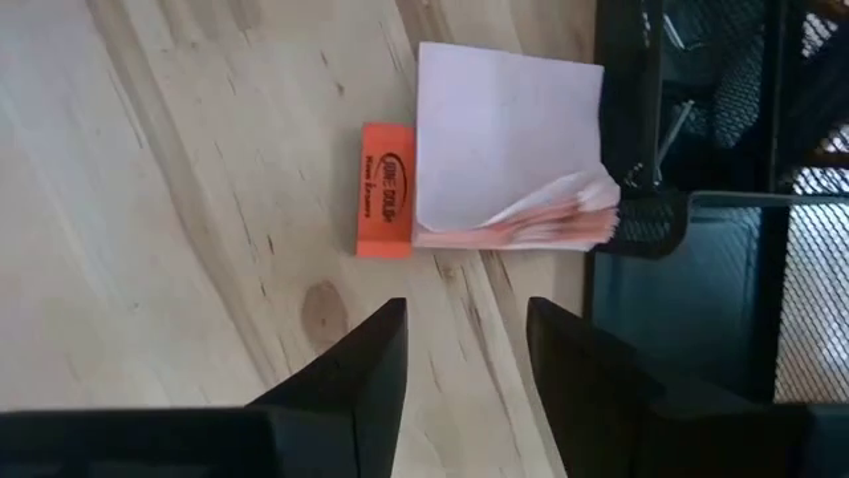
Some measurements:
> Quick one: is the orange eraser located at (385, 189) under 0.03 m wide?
Yes.
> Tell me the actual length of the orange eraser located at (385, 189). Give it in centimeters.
It measures roughly 4.7 cm.
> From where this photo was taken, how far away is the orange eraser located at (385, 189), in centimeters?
Roughly 15.3 cm from the viewpoint.
